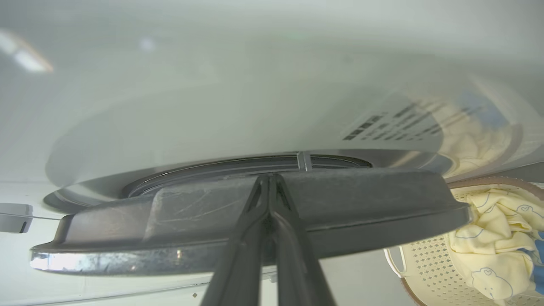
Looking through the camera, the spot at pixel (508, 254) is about 11.8 inches away.
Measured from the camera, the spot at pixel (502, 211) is 13.7 inches away.
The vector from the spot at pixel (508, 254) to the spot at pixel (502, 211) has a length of 3.3 inches.
